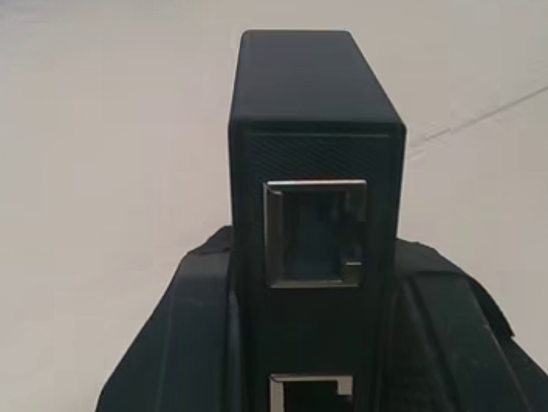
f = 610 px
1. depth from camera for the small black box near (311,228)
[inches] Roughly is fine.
3 inches
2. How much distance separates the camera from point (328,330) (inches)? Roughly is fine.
3 inches
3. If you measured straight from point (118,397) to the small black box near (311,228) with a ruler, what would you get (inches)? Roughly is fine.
1 inch
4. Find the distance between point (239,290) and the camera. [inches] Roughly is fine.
3 inches
